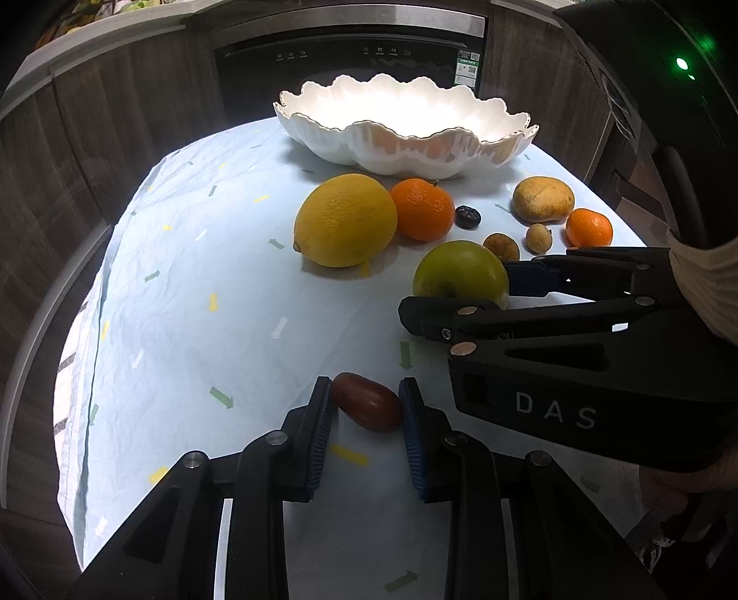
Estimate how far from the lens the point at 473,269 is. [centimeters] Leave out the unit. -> 11.8
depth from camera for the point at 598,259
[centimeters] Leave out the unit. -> 9.6
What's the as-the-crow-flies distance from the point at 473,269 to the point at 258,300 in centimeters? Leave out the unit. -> 11.9
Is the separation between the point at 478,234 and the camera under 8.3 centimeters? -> no
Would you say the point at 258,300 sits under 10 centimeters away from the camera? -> no
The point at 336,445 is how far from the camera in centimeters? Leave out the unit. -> 11.2
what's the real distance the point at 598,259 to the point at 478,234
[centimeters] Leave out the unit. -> 11.0
